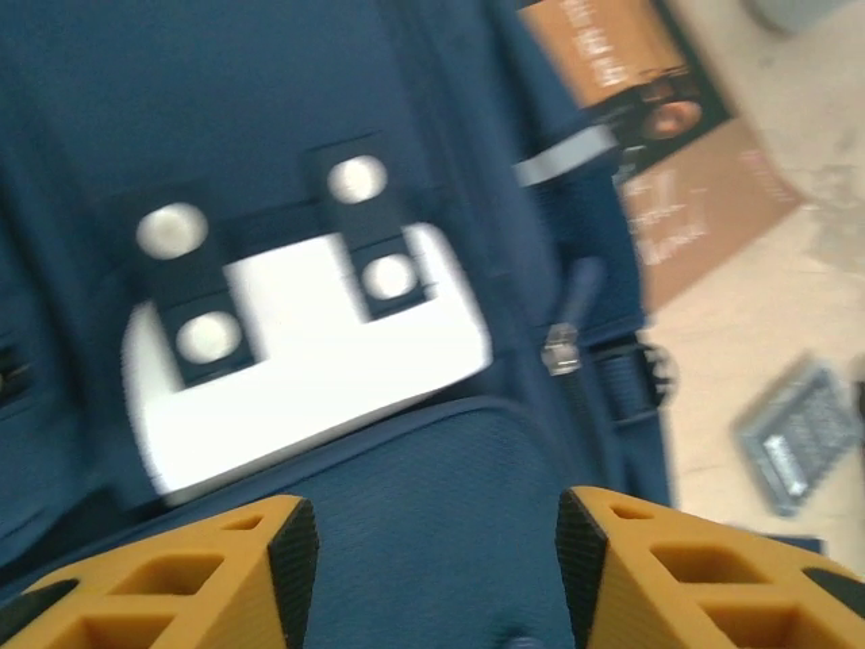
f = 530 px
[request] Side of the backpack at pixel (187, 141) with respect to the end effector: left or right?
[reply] left
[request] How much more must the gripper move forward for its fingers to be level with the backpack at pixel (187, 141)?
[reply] approximately 93mm
